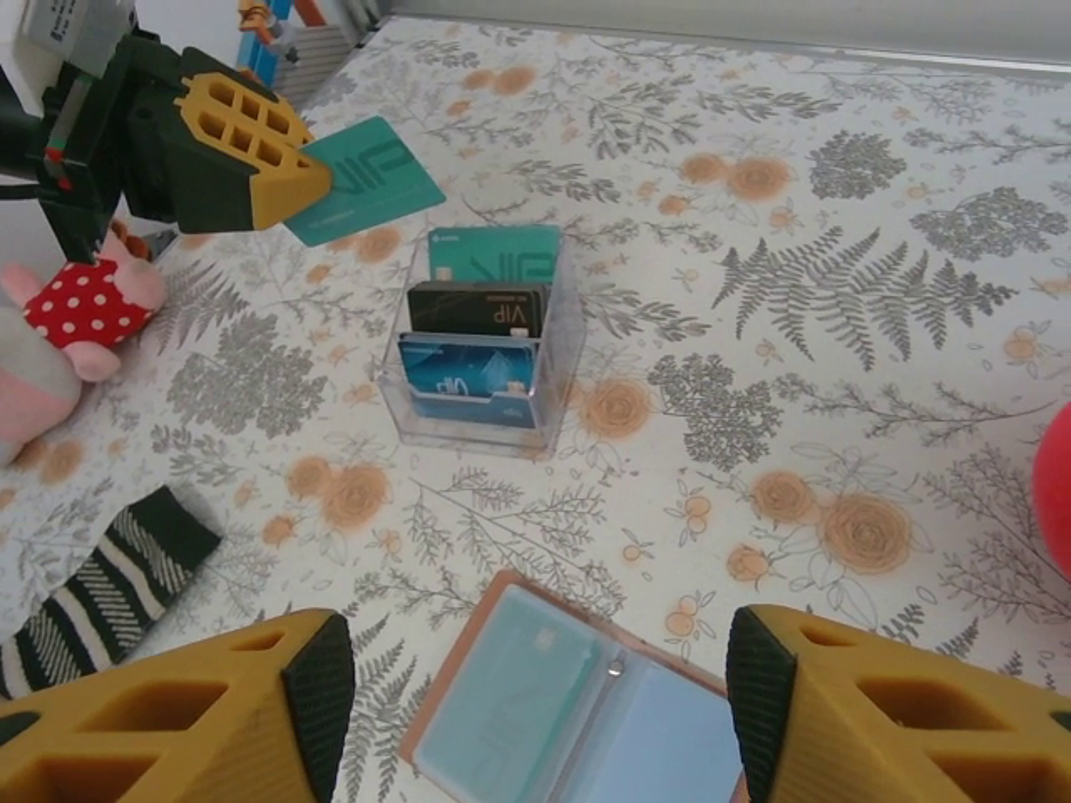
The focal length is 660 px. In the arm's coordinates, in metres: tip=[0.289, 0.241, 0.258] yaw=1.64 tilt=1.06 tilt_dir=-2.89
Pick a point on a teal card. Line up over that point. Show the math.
Teal card: pixel (365, 176)
Spot straight below the gripper: (708, 762)
Offset right in the picture ≈ -0.105 m
Offset up in the picture ≈ 0.227 m
Picture right, in the arm's axes = (cos(yaw), sin(yaw)) = (cos(1.64), sin(1.64)) = (-0.069, 0.998)
Picture up, in the arm's axes = (-sin(yaw), cos(yaw)) = (-0.998, -0.069)
Move = offset right · picture right + offset up · picture up = -0.105 · (-0.069, 0.998) + 0.227 · (-0.998, -0.069) = (-0.219, -0.120) m
Target = tip + move = (0.289, 0.241) + (-0.219, -0.120) = (0.070, 0.121) m
Length of the move = √((-0.219)² + (-0.120)²) = 0.250 m
Already lined up (within 0.02 m)? 0.250 ≥ 0.02, so no
